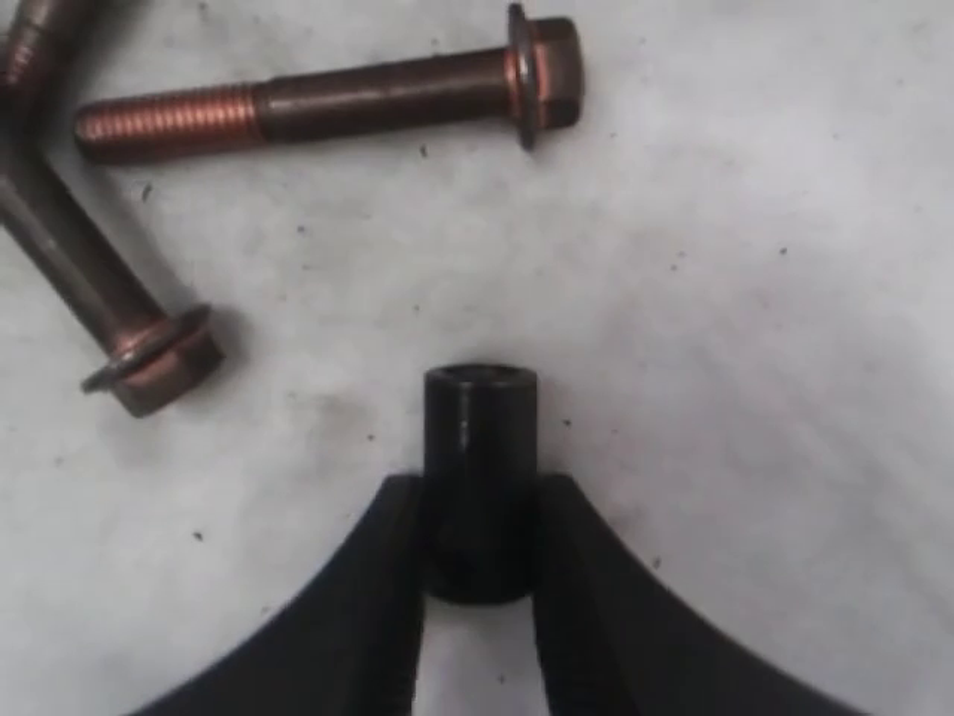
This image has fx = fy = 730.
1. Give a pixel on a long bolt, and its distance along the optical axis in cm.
column 330, row 97, 11.1 centimetres
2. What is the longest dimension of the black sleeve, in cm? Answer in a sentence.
Measured end to end, the black sleeve is approximately 3.6 centimetres.
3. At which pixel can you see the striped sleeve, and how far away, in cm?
I can't tell, because I don't see any striped sleeve.
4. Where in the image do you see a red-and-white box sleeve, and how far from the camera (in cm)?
The camera can't see the red-and-white box sleeve from here.
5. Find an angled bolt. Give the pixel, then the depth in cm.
column 97, row 275, 10.8 centimetres
